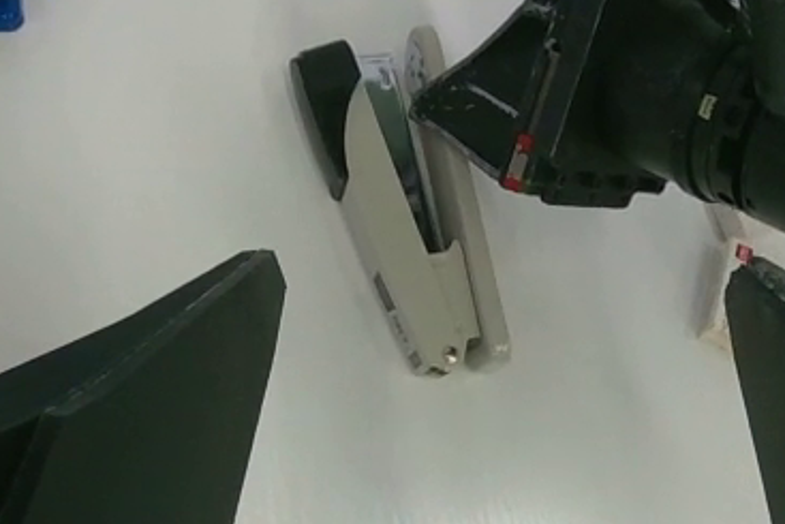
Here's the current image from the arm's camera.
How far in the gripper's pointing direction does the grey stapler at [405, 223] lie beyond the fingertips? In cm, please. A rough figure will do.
12 cm.
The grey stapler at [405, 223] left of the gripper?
Yes.
